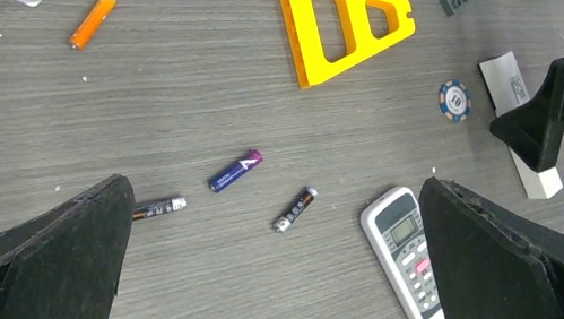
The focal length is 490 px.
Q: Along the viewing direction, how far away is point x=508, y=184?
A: Relative to the camera, point x=508, y=184 sits at a depth of 49.4 cm.
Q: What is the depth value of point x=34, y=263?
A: The camera is separated from point x=34, y=263 by 8.9 cm.
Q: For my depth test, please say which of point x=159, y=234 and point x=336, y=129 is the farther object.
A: In this photo, of point x=159, y=234 and point x=336, y=129, the more distant one is point x=336, y=129.
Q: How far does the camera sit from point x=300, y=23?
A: The range from the camera to point x=300, y=23 is 38.0 cm.
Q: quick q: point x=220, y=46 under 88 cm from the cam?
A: yes
